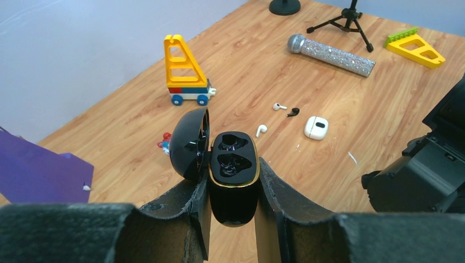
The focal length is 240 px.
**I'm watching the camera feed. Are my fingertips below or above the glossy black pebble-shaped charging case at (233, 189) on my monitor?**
Above

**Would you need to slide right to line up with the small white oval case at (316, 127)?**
Yep

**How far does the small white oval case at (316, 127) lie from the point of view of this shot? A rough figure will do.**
Approx. 48 centimetres

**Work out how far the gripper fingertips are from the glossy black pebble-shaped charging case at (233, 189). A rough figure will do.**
Approx. 5 centimetres

